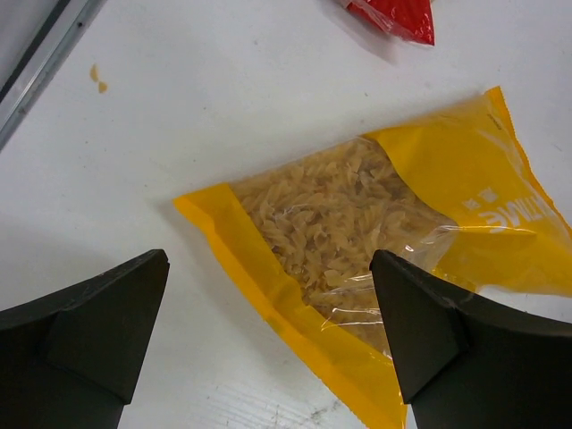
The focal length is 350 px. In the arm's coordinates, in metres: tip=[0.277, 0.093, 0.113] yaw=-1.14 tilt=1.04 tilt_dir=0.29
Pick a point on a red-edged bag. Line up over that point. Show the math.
Red-edged bag: at (404, 18)
Spot straight below the gripper: (254, 260)
Gap right in the image ≈ 0.114 m
Gap up in the image ≈ 0.183 m
Image right, in the arm's axes = (cos(yaw), sin(yaw)) = (cos(-1.14), sin(-1.14)) = (0.418, -0.909)
Image up, in the arm's axes = (-sin(yaw), cos(yaw)) = (0.909, 0.418)
Move = gap right × image right + gap up × image up = 0.114 × (0.418, -0.909) + 0.183 × (0.909, 0.418) = (0.214, -0.027) m
Target = tip + move = (0.277, 0.093) + (0.214, -0.027) = (0.491, 0.066) m
Distance to move = √(0.214² + (-0.027)²) = 0.216 m
Lined up to begin with (within 0.02 m)? 0.216 ≥ 0.02, so no
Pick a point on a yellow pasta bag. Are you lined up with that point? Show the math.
Yellow pasta bag: at (440, 189)
Spot straight below the gripper: (254, 260)
Gap right in the image ≈ 0.116 m
Gap up in the image ≈ 0.044 m
Image right, in the arm's axes = (cos(yaw), sin(yaw)) = (cos(-1.14), sin(-1.14)) = (0.418, -0.909)
Image up, in the arm's axes = (-sin(yaw), cos(yaw)) = (0.909, 0.418)
Move = gap right × image right + gap up × image up = 0.116 × (0.418, -0.909) + 0.044 × (0.909, 0.418) = (0.088, -0.087) m
Target = tip + move = (0.277, 0.093) + (0.088, -0.087) = (0.365, 0.006) m
Distance to move = √(0.088² + (-0.087)²) = 0.124 m
Lined up (within 0.02 m)? 0.124 ≥ 0.02, so no
